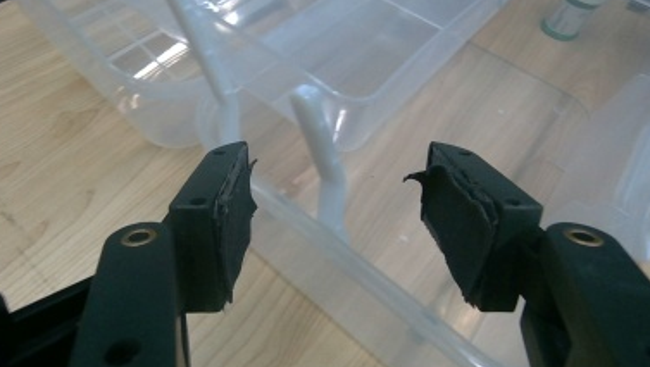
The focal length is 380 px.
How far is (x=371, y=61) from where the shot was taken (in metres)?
0.354

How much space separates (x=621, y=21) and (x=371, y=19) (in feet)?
0.965

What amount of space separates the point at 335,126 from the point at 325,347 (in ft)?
0.479

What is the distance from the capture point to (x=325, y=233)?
0.482 ft

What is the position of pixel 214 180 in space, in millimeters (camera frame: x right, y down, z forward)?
(-26, -1, 87)

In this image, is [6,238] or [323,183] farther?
[6,238]

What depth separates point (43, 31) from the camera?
1.070 ft

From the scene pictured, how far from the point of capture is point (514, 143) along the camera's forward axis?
31.7cm

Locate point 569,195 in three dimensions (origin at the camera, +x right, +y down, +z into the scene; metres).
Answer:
(0.189, 0.009, 0.294)

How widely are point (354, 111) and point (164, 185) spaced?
190 millimetres

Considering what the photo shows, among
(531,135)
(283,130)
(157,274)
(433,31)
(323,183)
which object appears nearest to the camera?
(157,274)

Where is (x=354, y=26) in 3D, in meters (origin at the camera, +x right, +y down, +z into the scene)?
(0.030, -0.160, 0.380)

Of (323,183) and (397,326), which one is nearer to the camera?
(323,183)

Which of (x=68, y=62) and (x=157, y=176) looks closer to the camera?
(x=157, y=176)

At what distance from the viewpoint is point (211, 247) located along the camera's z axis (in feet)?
0.253

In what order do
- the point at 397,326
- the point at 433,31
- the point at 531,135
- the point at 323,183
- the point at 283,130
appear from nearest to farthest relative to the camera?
the point at 323,183
the point at 397,326
the point at 283,130
the point at 531,135
the point at 433,31

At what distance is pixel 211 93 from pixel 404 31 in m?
0.281

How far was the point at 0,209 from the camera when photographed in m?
0.240

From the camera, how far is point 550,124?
334mm

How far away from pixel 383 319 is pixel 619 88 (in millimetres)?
337

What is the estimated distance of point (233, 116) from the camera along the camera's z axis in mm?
160

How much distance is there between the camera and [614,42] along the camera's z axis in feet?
1.351

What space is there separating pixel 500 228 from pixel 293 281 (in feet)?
0.568
